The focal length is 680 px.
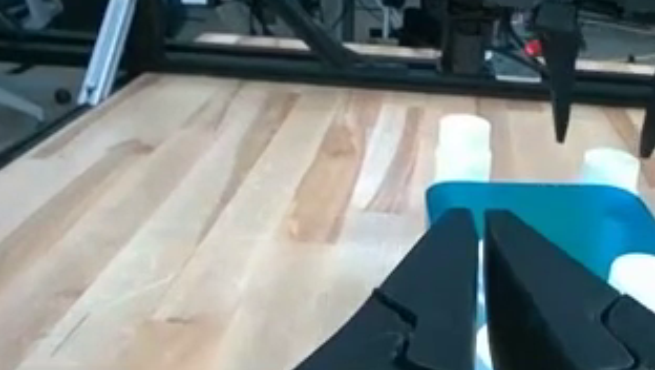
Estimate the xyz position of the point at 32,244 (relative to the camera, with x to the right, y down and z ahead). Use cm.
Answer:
(-18.3, 3.6, 46.6)

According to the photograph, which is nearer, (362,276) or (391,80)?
(362,276)

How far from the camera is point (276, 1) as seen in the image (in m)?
0.757

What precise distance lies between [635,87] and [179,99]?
50.4cm

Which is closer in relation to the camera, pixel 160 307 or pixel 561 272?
pixel 561 272

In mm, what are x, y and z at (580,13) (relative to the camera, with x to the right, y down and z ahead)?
(151, -102, 387)

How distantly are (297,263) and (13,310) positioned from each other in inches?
6.16

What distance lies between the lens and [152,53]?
2.610ft

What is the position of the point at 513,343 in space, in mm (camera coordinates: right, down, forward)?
(23, 19, 83)

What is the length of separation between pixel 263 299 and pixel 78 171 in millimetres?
234

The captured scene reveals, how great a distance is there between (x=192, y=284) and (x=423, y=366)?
1.238 ft

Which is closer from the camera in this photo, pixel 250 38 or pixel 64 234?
pixel 64 234

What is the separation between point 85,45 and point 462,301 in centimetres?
83.5

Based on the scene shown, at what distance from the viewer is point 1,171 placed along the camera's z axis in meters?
0.567

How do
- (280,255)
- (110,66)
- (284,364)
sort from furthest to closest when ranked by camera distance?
(110,66) > (280,255) > (284,364)

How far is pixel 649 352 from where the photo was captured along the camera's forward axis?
60 mm

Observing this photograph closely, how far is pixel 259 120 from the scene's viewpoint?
673 mm

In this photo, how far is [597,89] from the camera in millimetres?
730

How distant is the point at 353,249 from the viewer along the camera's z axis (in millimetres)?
460

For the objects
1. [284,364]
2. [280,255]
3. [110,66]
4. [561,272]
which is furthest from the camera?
[110,66]

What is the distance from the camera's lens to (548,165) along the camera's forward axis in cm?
58.2

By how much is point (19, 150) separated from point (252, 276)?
11.18 inches

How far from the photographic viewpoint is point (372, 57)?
79.7cm
